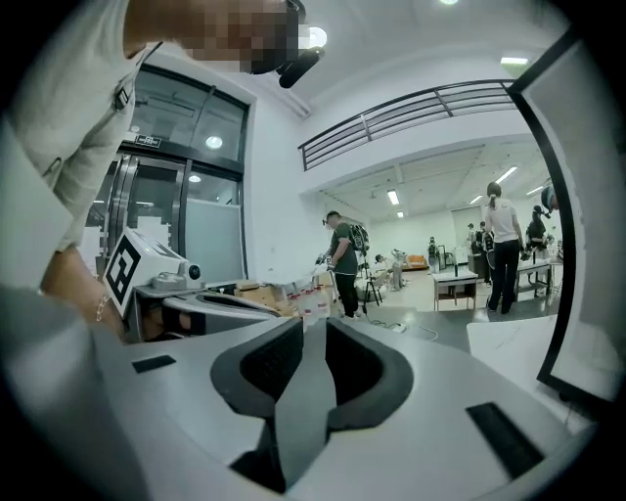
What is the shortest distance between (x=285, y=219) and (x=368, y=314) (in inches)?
86.36

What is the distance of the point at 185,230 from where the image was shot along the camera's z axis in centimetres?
163.1

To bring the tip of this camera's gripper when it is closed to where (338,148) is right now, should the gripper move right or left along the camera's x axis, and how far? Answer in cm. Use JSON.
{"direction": "right", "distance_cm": 51.6}

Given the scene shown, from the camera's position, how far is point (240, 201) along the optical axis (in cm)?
237.6

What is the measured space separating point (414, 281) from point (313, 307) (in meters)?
3.901

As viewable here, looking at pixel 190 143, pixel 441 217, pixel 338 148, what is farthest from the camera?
pixel 441 217

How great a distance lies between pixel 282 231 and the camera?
103.56 inches

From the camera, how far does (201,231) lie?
6.013 ft

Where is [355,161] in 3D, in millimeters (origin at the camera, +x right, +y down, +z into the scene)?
(722, -1453, 2323)

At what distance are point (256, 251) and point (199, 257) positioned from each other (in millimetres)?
842

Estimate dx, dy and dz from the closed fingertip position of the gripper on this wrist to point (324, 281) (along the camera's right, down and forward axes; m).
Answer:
(0.199, 0.596, 2.571)

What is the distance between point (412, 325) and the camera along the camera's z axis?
60.40 inches

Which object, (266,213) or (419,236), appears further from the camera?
(419,236)

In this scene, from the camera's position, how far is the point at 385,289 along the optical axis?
3622mm

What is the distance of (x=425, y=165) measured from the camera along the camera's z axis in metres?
2.377

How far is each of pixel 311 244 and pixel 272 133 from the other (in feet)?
8.294

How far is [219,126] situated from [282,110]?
174.6 centimetres

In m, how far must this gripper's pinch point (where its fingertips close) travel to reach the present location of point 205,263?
2.333

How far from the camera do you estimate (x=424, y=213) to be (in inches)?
199.77

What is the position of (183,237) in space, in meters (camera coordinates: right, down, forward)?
(-1.717, -0.114, 1.590)

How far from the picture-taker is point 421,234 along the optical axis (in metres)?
5.162

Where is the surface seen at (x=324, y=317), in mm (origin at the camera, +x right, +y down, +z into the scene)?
(172, 1175, 2296)

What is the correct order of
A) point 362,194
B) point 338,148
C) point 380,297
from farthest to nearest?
point 362,194, point 380,297, point 338,148

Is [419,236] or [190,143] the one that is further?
[419,236]

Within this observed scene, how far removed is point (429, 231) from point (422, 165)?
11.995 ft

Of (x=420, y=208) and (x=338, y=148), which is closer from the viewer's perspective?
(x=338, y=148)

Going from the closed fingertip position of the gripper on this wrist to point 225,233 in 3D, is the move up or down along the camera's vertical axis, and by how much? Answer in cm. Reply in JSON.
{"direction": "up", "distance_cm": 25.1}
